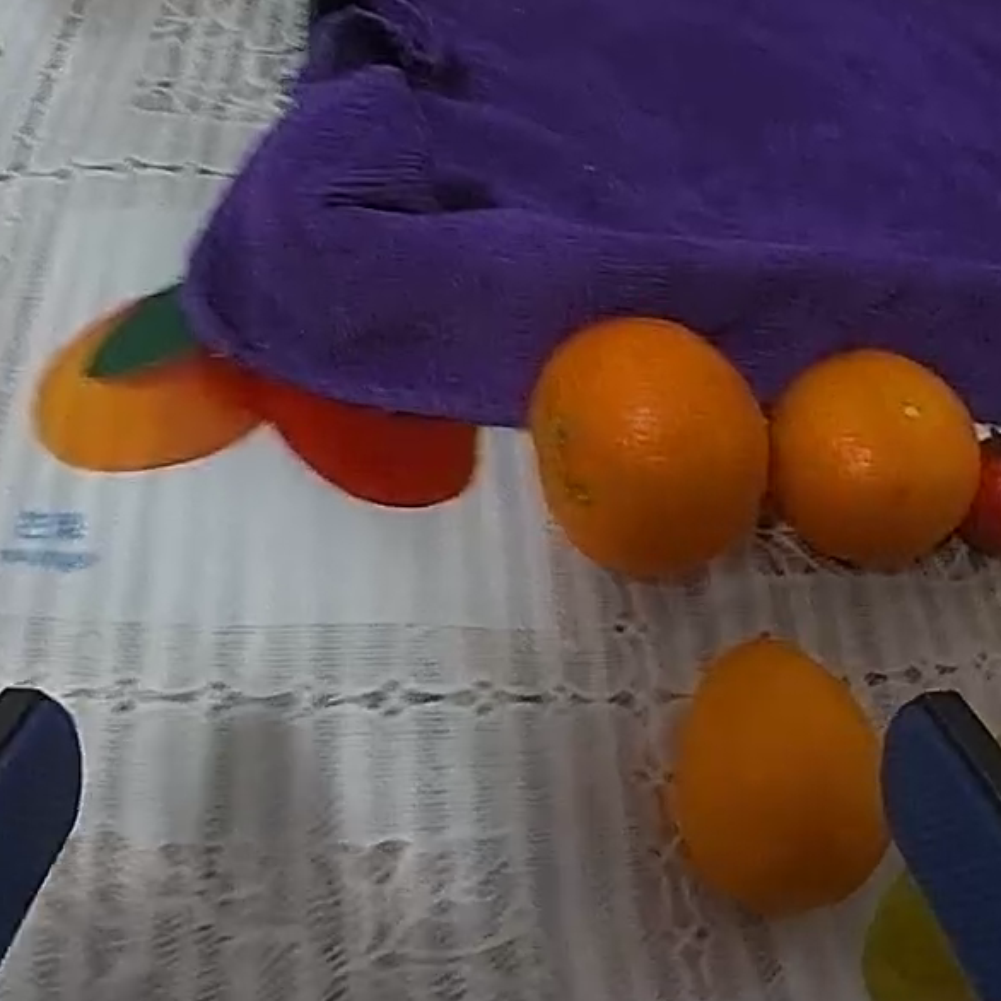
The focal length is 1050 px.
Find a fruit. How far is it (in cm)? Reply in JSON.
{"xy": [649, 438], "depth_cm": 15.7}
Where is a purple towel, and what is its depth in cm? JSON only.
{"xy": [791, 115], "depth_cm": 27.2}
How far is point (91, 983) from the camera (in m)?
0.122
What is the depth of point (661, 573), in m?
0.168
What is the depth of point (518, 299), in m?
0.177
